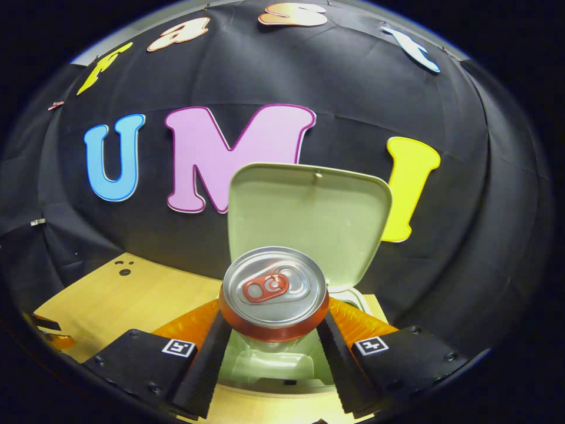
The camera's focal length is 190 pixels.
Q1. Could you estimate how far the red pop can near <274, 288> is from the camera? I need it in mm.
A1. ~91 millimeters

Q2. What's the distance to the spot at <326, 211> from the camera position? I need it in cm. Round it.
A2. ~21 centimeters

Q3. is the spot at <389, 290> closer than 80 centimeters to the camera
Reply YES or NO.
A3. YES

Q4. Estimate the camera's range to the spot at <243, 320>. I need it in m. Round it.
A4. ~0.08 meters

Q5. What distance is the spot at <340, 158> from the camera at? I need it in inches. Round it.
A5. ~15 inches

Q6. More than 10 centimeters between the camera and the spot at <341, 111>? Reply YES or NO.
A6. YES

